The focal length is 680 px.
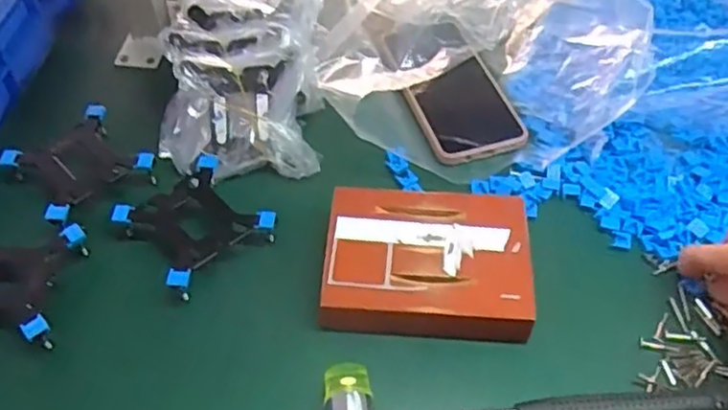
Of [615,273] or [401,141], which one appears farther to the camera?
[401,141]

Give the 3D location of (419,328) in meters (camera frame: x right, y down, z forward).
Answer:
(0.036, 0.080, 0.446)

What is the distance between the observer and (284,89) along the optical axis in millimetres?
535

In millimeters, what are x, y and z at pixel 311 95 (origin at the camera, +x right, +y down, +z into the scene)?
(-44, -92, 573)

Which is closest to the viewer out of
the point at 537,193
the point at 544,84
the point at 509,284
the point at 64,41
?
the point at 509,284

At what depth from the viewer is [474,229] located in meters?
0.476

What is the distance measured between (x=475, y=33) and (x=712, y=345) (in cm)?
33.9

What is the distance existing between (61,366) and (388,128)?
11.45 inches

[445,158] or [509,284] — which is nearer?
[509,284]

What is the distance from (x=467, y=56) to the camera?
1.999ft

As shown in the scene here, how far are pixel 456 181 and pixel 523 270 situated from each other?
11.5 centimetres

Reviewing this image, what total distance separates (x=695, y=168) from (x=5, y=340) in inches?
20.62

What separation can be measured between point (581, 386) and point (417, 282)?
0.126 metres

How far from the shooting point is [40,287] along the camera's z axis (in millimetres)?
458

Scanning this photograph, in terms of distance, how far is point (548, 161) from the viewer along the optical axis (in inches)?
21.58

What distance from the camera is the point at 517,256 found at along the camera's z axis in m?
0.465

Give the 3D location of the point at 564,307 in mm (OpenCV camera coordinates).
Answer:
(139, 71, 473)

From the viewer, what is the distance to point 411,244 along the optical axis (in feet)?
1.537

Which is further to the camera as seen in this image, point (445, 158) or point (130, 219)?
point (445, 158)

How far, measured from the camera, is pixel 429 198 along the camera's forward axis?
0.497 meters

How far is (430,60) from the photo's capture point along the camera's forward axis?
1.951 feet

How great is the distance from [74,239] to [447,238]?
0.262 meters

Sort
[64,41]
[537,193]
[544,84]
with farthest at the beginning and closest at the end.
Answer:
[64,41]
[544,84]
[537,193]
